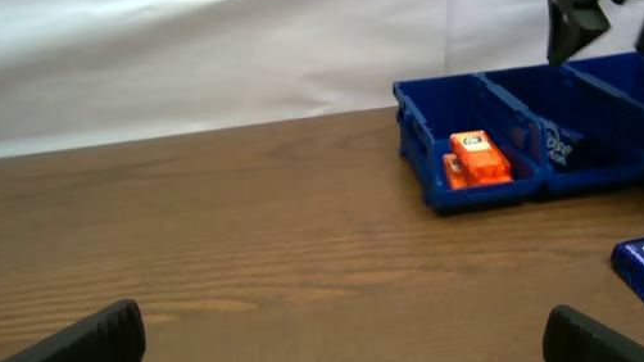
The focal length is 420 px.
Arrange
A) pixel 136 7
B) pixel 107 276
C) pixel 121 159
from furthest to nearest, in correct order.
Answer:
pixel 121 159
pixel 136 7
pixel 107 276

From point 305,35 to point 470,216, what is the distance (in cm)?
32.7

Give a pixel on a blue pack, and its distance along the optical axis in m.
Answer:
[559,145], 0.438 m

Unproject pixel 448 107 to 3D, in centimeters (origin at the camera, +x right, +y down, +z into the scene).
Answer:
(14.8, -8.6, 48.0)

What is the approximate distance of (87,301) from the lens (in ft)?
1.163

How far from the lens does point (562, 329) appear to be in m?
0.084

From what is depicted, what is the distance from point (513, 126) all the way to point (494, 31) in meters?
0.241

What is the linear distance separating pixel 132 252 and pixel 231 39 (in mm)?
306

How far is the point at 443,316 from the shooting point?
295mm

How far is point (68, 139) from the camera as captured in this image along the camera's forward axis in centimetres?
62.0

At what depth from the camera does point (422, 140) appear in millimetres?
374

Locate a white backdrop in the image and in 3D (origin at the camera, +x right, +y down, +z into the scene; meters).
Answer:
[190,34], at (-0.174, -0.194, 0.552)

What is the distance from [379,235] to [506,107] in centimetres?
17.6

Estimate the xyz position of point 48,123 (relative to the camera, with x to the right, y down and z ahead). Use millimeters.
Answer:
(-395, -82, 607)

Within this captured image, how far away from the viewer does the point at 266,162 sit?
20.44 inches

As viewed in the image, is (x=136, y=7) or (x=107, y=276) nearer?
(x=107, y=276)

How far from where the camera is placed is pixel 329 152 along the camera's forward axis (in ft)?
1.715

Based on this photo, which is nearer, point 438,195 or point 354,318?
point 354,318

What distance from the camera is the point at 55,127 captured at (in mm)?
610
